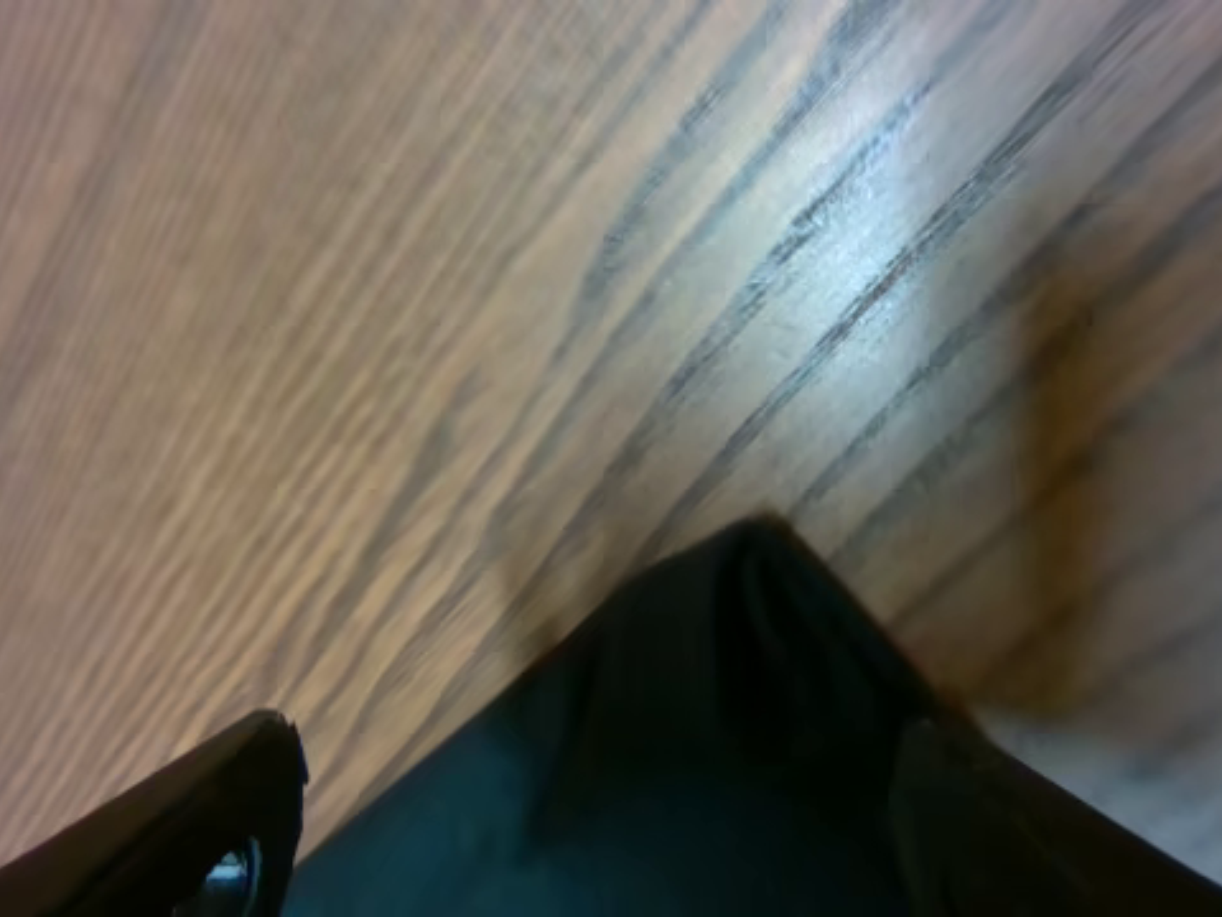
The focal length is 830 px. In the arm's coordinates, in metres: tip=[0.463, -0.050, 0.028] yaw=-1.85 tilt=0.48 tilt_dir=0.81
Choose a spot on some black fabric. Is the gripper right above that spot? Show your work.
Black fabric: pixel (663, 785)
Spot straight below the gripper: (679, 658)
Gap right in the picture ≈ -0.002 m
Gap up in the picture ≈ -0.022 m
Picture right, in the arm's axes = (cos(yaw), sin(yaw)) = (cos(-1.85), sin(-1.85)) = (-0.276, -0.961)
Picture up, in the arm's axes = (-sin(yaw), cos(yaw)) = (0.961, -0.276)
Move = gap right × picture right + gap up × picture up = -0.002 × (-0.276, -0.961) + (-0.022) × (0.961, -0.276) = (-0.021, 0.008) m
New position = tip + move = (0.463, -0.050) + (-0.021, 0.008) = (0.442, -0.042) m
Length of the move = √((-0.021)² + 0.008²) = 0.022 m
Lined up (within 0.02 m)? 0.022 ≥ 0.02, so no
